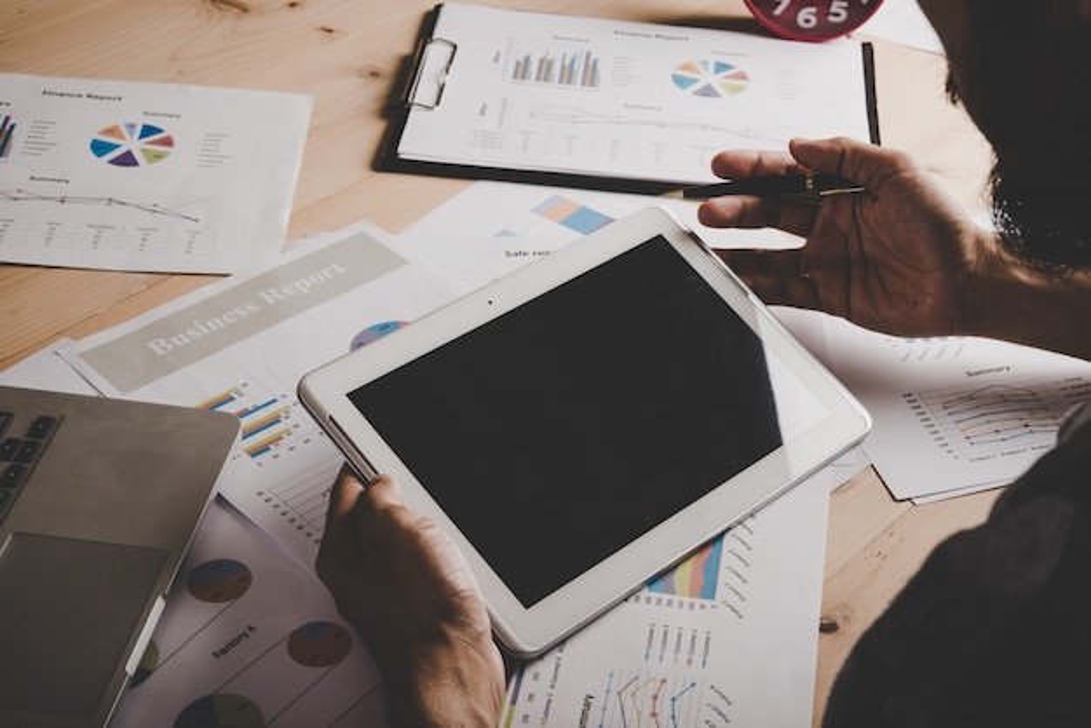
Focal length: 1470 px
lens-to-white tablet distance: 71.9 centimeters
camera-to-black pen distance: 84.2 centimeters
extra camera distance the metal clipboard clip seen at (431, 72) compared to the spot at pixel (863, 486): 19.1 centimeters
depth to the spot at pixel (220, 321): 81.2 centimeters
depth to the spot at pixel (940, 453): 76.9 centimeters
